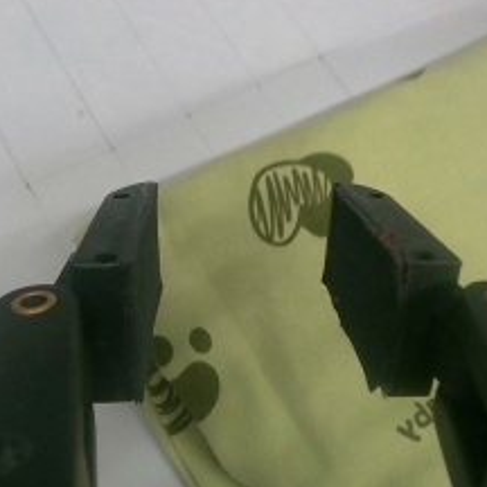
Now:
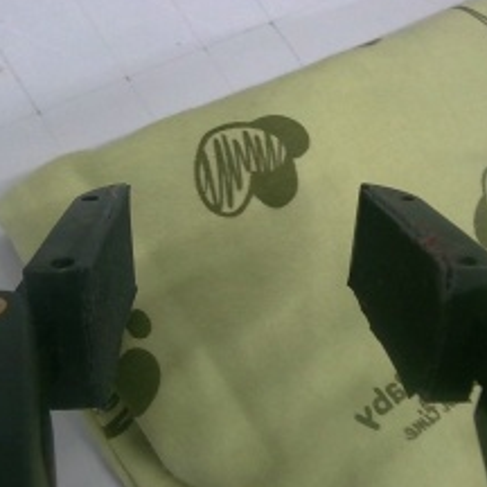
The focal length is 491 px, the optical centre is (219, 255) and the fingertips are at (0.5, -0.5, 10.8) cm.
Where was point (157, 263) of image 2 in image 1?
[215, 286]
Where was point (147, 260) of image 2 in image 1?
[207, 282]
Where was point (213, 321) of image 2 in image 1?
[265, 338]
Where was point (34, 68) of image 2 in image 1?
[109, 110]
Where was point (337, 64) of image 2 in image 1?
[380, 98]
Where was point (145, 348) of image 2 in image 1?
[207, 361]
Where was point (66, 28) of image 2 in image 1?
[136, 74]
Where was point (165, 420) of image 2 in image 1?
[223, 426]
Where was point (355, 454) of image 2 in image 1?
[396, 463]
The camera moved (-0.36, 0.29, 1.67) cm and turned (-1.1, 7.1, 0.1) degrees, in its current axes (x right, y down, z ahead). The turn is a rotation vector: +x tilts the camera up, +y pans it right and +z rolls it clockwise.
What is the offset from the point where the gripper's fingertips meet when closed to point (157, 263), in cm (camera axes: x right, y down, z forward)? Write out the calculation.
Match in image 1: (215, 286)
Lens distortion: small, but the shift is too small to rely on once the turn is undone
Depth by eye: about 12.3 cm
Right of the camera = (x - centre x) * depth / focal length = (157 - 219) * 12.3 / 491 = -1.6 cm
Down from the camera = (y - centre y) * depth / focal length = (263 - 255) * 12.3 / 491 = 0.2 cm
Offset = (right, down, depth) - fingertips = (-1.6, 0.2, 12.3) - (0.5, -0.5, 10.8) = (-2.1, 0.7, 1.5) cm
Would the fingertips close on that exact spot? maybe
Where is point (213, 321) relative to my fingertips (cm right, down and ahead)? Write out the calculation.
Match in image 1: (265, 338)
Lens distortion: small
With the camera's turn undone = (265, 338) rotated by (1.1, -7.1, -0.1) degrees = (204, 328)
Shift in x = 204 - 213 = -9 px, too small to triangulate
Depth by eye: about 12.9 cm
Right of the camera = (x - centre x) * depth / focal length = (213 - 219) * 12.9 / 491 = -0.2 cm
Down from the camera = (y - centre y) * depth / focal length = (321 - 255) * 12.9 / 491 = 1.7 cm
Offset = (right, down, depth) - fingertips = (-0.2, 1.7, 12.9) - (0.5, -0.5, 10.8) = (-0.7, 2.2, 2.1) cm
Would the fingertips close on that exact spot? no
